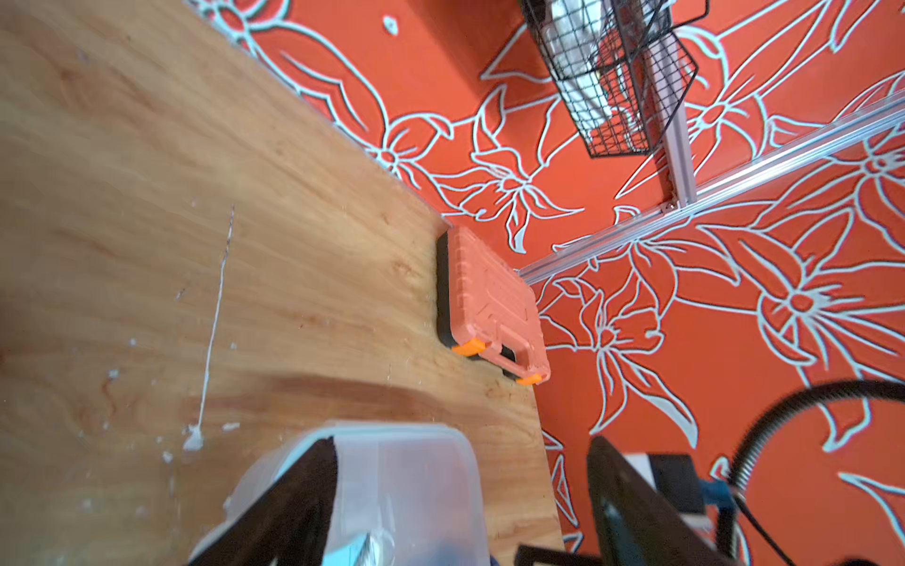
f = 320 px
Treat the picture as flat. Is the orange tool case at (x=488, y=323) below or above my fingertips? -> Above
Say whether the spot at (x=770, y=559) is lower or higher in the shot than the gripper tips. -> Lower
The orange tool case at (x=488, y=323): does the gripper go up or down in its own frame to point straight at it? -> Down
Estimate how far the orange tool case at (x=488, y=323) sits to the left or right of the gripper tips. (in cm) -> Right: 4.5 centimeters
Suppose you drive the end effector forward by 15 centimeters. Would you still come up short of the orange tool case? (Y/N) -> Y
